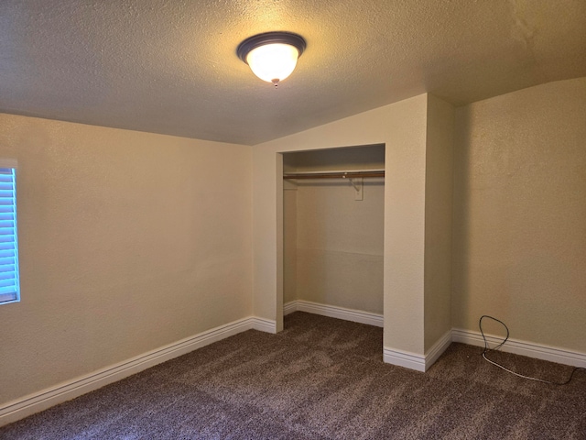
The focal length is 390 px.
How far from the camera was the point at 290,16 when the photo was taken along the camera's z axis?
5.23 feet

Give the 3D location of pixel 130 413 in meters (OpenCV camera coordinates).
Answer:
(-0.97, 1.16, 2.33)

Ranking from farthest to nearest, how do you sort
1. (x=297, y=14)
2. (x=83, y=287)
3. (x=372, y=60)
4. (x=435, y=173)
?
(x=435, y=173) → (x=83, y=287) → (x=372, y=60) → (x=297, y=14)

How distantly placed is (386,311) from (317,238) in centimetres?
142

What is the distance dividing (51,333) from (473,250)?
10.6ft

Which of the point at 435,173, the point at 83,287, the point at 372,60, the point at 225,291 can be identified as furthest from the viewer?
the point at 225,291

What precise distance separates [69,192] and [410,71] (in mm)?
2232

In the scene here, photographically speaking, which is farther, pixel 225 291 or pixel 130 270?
pixel 225 291

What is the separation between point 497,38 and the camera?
202 cm

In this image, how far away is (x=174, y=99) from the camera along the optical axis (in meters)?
2.33

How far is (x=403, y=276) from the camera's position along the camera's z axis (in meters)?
2.97

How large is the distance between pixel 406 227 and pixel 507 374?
4.22 ft

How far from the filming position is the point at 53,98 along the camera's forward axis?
2.06 m

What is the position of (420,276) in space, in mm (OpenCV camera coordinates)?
(948, 418, 2896)

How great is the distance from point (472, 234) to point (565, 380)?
1243 millimetres

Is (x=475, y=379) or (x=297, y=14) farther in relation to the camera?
(x=475, y=379)

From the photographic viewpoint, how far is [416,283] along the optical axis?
2.92 metres

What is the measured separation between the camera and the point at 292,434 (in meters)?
2.13

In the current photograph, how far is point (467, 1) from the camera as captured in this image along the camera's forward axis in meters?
1.63

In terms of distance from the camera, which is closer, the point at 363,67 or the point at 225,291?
the point at 363,67

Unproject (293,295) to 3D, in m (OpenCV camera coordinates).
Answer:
(0.01, 0.86, 4.45)

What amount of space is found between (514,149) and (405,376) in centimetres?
199

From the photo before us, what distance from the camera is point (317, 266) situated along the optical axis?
14.2 feet
